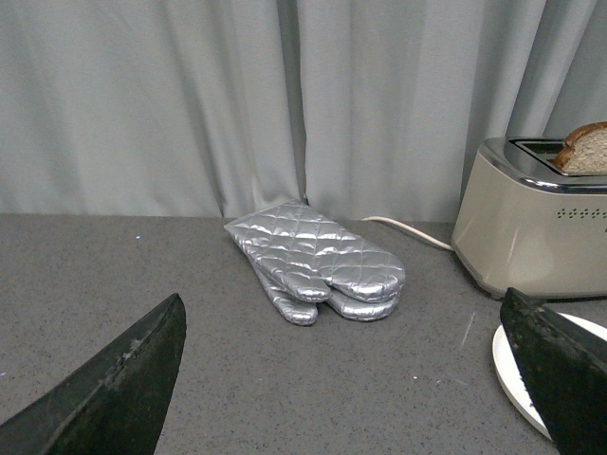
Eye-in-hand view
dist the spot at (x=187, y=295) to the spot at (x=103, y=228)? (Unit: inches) I'd say 9.6 in.
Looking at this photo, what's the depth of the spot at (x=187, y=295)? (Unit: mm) It's roughly 513 mm from the lens.
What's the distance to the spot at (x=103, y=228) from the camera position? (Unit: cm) Approximately 64.5 cm.
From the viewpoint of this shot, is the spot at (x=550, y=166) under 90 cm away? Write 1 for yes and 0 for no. 1
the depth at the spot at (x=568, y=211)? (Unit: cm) I'd estimate 42.9 cm.
